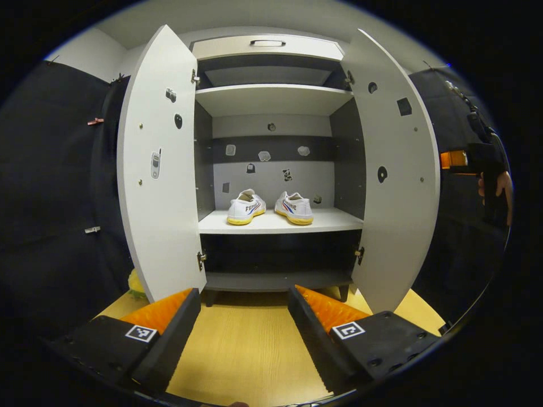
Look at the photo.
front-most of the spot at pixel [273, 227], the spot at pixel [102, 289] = spot at pixel [273, 227]
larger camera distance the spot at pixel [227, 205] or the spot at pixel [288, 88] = spot at pixel [227, 205]
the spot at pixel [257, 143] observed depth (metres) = 0.69
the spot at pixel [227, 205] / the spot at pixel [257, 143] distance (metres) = 0.31
